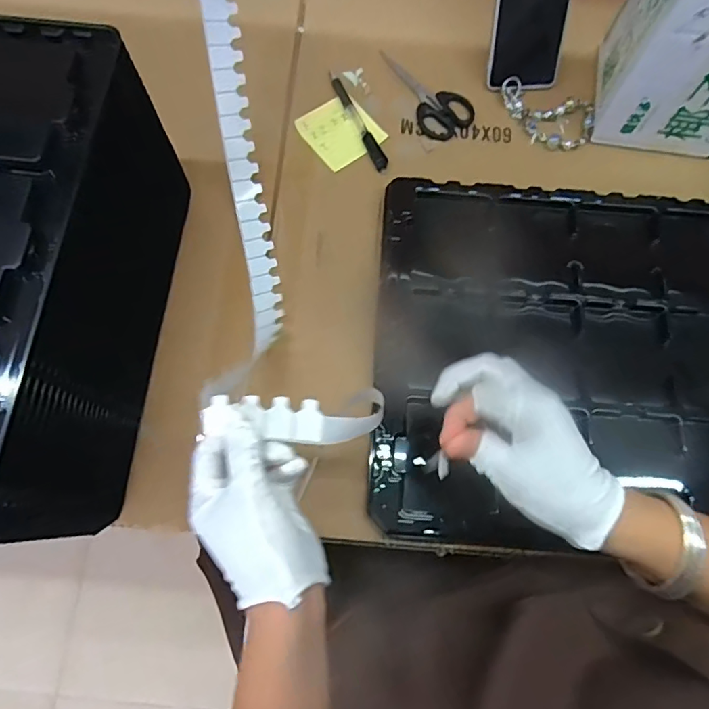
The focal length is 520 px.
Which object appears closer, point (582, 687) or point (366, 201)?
point (582, 687)

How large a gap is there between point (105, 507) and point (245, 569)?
172 millimetres

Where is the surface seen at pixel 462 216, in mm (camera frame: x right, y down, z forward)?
(105, -135, 509)

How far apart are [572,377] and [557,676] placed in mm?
264

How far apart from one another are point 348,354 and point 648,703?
32.6 centimetres

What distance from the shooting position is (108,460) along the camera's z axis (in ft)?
1.398

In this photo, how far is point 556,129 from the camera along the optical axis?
22.48 inches

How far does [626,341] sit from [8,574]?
4.407ft

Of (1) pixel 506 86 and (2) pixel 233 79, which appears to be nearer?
(2) pixel 233 79

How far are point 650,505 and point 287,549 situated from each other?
229 millimetres

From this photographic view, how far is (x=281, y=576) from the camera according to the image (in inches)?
12.05

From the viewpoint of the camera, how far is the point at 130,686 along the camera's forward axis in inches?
45.33

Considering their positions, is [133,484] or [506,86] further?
[506,86]

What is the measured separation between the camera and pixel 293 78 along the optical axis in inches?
22.86

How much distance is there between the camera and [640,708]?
0.812 feet

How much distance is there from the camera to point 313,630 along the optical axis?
0.326 m

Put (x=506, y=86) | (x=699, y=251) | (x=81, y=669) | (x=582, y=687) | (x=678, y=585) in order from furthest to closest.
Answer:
(x=81, y=669), (x=506, y=86), (x=699, y=251), (x=678, y=585), (x=582, y=687)

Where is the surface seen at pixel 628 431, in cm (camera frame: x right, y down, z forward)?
(25.5, 7.2, 48.4)

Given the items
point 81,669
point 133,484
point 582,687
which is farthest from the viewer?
point 81,669

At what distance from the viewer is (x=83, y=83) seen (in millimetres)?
351

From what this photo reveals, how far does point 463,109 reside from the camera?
57.1 centimetres

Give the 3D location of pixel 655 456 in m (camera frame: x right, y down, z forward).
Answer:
(0.273, 0.093, 0.471)

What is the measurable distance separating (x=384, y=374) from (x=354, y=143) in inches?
10.18
